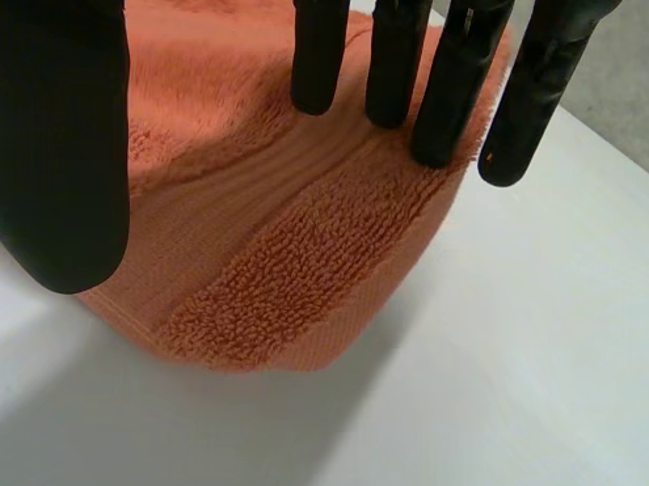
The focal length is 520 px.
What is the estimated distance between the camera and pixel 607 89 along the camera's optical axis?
0.634m

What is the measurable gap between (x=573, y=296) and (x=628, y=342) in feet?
0.138

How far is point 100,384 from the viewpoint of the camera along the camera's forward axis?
5.57 inches

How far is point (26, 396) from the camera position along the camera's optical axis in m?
0.131

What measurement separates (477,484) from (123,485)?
4.81 inches

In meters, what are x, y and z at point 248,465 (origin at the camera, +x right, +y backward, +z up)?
(-0.022, -0.148, -0.064)

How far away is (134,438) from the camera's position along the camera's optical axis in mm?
137

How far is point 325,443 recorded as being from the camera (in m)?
0.165

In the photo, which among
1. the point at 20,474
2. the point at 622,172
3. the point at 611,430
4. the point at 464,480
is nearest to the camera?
the point at 20,474

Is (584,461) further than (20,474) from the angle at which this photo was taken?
Yes

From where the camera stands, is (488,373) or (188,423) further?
(488,373)

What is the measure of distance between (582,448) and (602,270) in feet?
0.559

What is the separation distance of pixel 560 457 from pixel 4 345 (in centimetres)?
20.9

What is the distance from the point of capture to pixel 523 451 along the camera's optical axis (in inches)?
8.16

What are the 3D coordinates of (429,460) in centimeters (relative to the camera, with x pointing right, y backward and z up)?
(3.6, -18.1, -7.6)

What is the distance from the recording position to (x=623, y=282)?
14.36 inches

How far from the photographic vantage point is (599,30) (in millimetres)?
613

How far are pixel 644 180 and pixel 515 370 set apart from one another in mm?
494

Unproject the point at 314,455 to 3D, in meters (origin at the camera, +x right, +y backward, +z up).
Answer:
(-0.003, -0.160, -0.066)

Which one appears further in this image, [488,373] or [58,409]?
[488,373]

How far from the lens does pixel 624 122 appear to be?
63.9cm

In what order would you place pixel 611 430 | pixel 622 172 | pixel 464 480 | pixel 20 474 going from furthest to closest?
pixel 622 172 > pixel 611 430 > pixel 464 480 > pixel 20 474
